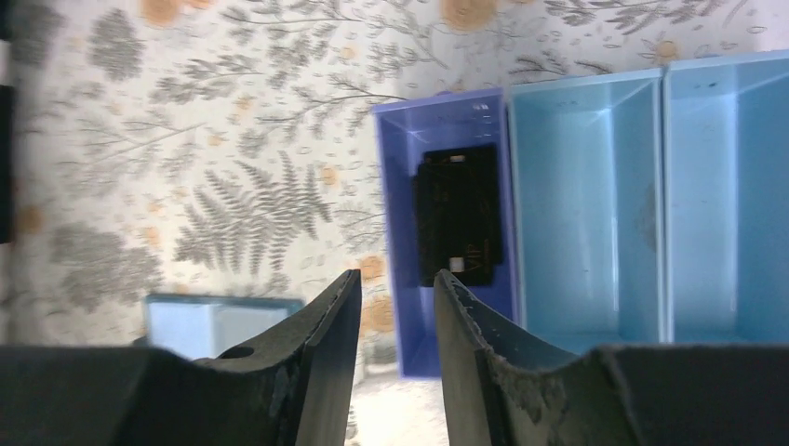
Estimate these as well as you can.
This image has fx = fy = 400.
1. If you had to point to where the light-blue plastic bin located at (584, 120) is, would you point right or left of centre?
right
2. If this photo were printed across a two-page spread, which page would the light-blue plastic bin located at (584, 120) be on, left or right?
right
